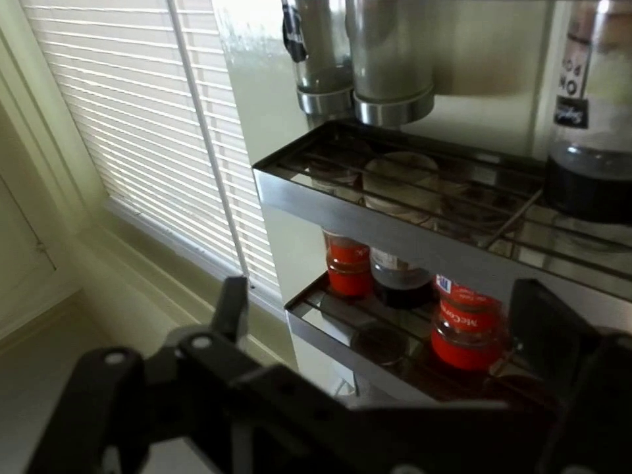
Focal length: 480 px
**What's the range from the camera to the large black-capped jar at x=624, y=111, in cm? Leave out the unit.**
16.8

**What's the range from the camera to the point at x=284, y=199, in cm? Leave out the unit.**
29.8

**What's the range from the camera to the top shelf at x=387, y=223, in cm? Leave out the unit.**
24.8

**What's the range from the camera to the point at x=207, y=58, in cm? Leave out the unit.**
55.3

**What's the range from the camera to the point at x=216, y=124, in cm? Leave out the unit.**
61.0

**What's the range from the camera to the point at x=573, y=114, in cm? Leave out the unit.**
18.0

